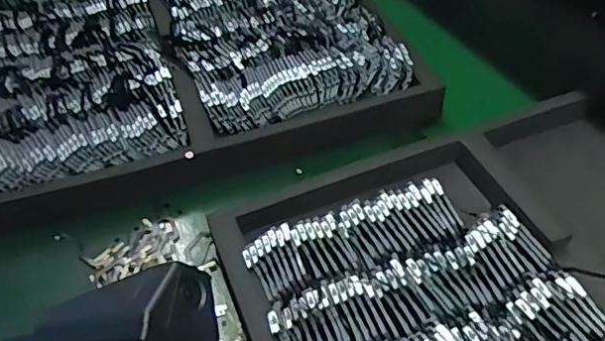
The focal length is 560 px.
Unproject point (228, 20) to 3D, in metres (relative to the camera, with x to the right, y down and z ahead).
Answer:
(-0.076, -0.155, 0.564)

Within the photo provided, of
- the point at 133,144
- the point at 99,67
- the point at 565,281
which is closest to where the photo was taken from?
the point at 565,281

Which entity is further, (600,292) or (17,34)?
(17,34)

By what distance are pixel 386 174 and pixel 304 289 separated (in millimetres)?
126

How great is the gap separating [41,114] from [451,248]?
0.353 meters

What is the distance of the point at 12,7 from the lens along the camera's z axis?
57.6cm

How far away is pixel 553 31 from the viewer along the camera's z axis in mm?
1255

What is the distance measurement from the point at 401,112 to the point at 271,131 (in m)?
0.120

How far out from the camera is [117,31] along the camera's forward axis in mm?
561

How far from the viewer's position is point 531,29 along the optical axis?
1259 mm

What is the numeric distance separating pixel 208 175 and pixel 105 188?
8.2cm

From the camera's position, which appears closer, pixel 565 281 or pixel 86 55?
pixel 565 281

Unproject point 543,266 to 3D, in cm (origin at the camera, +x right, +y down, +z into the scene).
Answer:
(15.3, 6.1, 36.1)

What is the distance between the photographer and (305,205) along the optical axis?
418mm

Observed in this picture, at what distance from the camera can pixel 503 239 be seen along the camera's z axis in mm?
375

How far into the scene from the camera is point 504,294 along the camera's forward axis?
35.3 centimetres

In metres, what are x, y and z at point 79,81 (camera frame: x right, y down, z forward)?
(-0.207, -0.082, 0.506)

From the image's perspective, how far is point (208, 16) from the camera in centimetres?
56.9

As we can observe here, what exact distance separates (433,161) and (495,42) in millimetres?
962

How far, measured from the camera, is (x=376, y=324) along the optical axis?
34.0cm

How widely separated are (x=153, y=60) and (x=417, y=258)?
31.3 centimetres

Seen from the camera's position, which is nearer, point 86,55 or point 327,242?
point 327,242

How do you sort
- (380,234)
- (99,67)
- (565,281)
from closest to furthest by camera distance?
1. (565,281)
2. (380,234)
3. (99,67)
